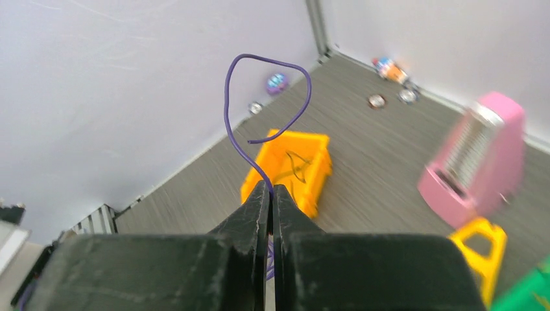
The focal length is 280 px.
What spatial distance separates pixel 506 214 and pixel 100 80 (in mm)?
740

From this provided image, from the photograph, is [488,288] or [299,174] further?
[299,174]

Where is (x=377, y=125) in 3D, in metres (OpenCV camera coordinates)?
(0.208, -0.064, 0.576)

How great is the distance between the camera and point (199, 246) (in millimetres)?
34

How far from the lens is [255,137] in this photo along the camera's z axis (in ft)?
2.20

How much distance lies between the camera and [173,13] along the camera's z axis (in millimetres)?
555

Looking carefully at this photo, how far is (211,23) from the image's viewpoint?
606 mm

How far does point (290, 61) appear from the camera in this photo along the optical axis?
781mm

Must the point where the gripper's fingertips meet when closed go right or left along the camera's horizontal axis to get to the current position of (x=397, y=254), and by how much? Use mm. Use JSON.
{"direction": "right", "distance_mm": 17}

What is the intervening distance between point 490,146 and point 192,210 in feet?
1.74

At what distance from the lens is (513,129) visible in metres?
0.30

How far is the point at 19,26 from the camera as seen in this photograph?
44.7 cm

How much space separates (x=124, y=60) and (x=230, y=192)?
1.119 ft

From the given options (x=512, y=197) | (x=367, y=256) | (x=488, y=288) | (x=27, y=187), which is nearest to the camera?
(x=367, y=256)

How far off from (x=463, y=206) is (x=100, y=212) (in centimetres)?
76.8

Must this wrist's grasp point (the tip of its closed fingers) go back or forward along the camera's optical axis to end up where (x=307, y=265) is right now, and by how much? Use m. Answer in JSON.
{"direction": "back", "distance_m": 0.116}

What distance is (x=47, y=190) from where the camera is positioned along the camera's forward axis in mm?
616

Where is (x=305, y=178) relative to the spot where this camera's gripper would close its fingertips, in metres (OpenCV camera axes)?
(0.059, 0.026, 0.403)

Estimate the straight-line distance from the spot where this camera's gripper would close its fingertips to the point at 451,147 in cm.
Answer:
32.1

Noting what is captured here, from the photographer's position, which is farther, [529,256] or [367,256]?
[529,256]

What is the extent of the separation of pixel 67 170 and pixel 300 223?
0.70 meters

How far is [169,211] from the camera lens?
626mm

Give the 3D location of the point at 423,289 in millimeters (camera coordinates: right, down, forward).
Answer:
(16, 15, 31)

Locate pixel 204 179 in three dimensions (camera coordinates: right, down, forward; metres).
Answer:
(-0.166, 0.054, 0.646)

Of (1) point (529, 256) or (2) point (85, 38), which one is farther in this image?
(2) point (85, 38)

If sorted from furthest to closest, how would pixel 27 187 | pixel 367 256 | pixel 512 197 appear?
pixel 27 187 → pixel 512 197 → pixel 367 256

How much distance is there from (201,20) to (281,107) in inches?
10.38
